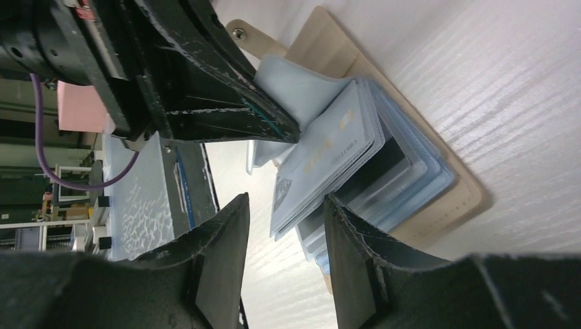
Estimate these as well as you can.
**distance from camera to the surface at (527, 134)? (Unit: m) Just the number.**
0.11

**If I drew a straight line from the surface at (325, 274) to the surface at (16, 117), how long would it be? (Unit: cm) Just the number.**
589

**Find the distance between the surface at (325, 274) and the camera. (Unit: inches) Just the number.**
7

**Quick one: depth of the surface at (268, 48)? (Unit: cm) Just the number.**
21

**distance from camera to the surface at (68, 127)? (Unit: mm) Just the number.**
838

